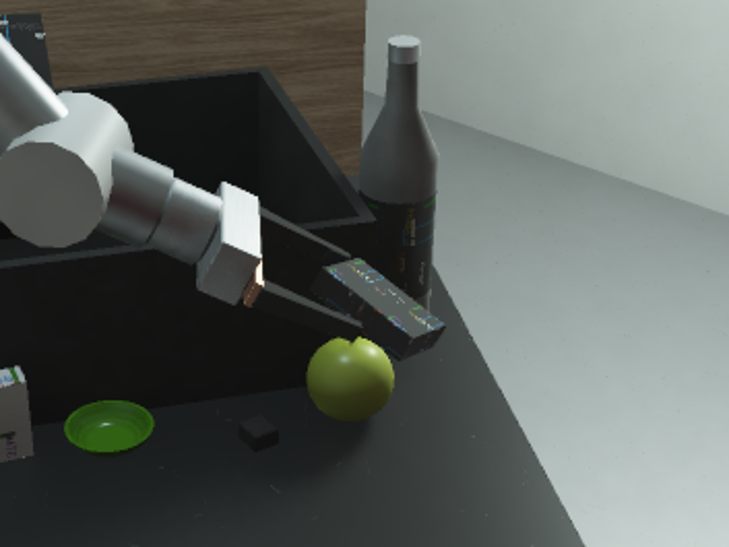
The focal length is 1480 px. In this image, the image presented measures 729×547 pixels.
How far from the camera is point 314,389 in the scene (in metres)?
1.349

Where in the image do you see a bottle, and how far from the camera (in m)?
(401,176), 1.423 m

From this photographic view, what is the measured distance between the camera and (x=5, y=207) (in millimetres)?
975

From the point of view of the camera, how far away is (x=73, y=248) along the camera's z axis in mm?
1647

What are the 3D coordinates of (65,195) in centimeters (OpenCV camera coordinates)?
(-19.8, -5.2, 96.6)

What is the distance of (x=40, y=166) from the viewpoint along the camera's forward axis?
95.7cm

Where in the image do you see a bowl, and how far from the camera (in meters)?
[108,428], 1.345 meters

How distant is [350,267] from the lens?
3.560 feet

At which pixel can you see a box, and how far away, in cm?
[378, 308], 104.9 cm

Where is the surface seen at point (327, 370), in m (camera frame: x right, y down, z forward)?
(-0.034, 0.088, 1.339)

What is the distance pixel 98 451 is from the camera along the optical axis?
4.221ft

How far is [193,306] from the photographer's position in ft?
4.406

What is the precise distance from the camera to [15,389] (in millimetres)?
1270
